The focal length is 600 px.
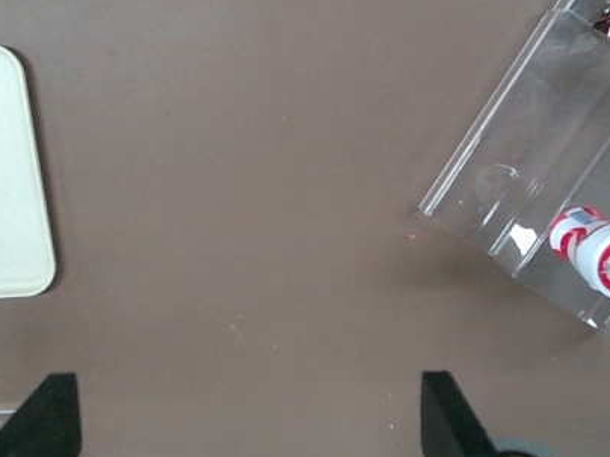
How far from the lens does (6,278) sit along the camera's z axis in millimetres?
632

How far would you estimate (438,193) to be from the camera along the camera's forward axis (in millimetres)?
592

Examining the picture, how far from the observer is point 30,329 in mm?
649

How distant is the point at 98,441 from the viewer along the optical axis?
2.257 ft

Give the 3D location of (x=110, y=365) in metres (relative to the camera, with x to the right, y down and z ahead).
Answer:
(-0.209, 0.147, 0.658)

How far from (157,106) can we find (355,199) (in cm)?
21.7

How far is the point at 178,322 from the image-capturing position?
0.641 meters

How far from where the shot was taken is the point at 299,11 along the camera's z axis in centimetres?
55.2

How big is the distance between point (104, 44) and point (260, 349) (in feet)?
1.145

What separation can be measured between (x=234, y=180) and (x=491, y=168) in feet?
0.827

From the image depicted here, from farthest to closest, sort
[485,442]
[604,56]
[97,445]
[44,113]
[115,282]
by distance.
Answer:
1. [97,445]
2. [115,282]
3. [44,113]
4. [604,56]
5. [485,442]

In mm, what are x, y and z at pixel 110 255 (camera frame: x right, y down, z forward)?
(-201, 28, 623)

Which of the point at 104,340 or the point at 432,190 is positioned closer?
the point at 432,190

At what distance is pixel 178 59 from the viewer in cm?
56.7

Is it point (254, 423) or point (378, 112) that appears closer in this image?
point (378, 112)

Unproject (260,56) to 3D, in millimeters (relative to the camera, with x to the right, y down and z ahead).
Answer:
(-43, -166, 565)

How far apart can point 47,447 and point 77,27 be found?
0.523m

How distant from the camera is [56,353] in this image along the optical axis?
2.162 ft

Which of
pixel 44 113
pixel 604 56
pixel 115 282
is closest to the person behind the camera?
pixel 604 56

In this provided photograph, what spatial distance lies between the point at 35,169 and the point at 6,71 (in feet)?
0.328

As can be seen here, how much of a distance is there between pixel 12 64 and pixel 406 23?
0.384 metres

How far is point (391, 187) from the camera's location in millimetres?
595

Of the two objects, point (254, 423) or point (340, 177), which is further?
point (254, 423)
